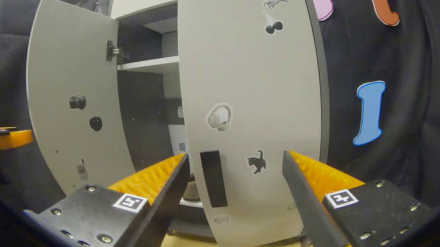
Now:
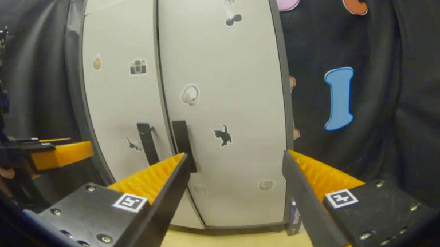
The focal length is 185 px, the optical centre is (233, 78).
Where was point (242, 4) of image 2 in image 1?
[280, 12]
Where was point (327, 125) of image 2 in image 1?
[356, 140]
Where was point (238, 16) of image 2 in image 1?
[279, 24]
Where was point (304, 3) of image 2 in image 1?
[337, 12]
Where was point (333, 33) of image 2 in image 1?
[366, 44]
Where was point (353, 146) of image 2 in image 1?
[378, 160]
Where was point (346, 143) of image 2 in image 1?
[372, 158]
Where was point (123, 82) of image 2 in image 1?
moved
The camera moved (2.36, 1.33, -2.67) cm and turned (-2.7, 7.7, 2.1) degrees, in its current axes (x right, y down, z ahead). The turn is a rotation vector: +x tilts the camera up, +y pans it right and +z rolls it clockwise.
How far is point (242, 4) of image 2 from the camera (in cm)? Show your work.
In image 1: (280, 12)
Lens distortion: too large to triangulate
Depth ≈ 37.3 cm
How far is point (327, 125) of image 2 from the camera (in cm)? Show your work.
In image 1: (356, 140)
Lens distortion: too large to triangulate
Depth ≈ 74.6 cm
